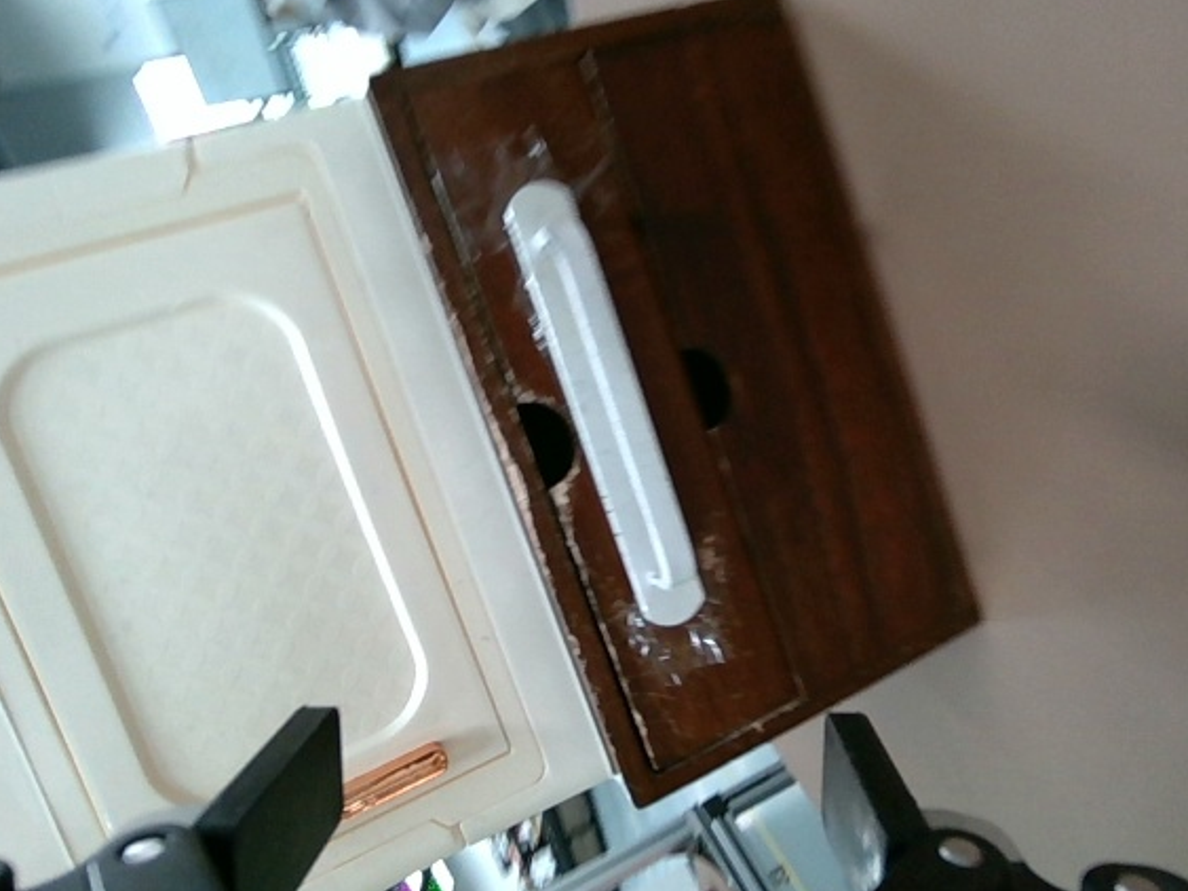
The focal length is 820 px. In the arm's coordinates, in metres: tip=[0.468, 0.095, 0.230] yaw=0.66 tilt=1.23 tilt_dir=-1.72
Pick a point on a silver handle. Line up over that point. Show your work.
Silver handle: at (600, 406)
Going straight down, the gripper lands: right of the picture
Gap right in the picture ≈ -0.153 m
Gap up in the picture ≈ -0.115 m
Picture right, in the arm's axes = (cos(yaw), sin(yaw)) = (cos(0.66), sin(0.66)) = (0.790, 0.613)
Picture up, in the arm's axes = (-sin(yaw), cos(yaw)) = (-0.613, 0.790)
Move = gap right × picture right + gap up × picture up = -0.153 × (0.790, 0.613) + (-0.115) × (-0.613, 0.790) = (-0.050, -0.185) m
New position = tip + move = (0.468, 0.095) + (-0.050, -0.185) = (0.418, -0.090) m
Length of the move = √((-0.050)² + (-0.185)²) = 0.192 m
Lined up before the move (within 0.02 m)? 0.192 ≥ 0.02, so no
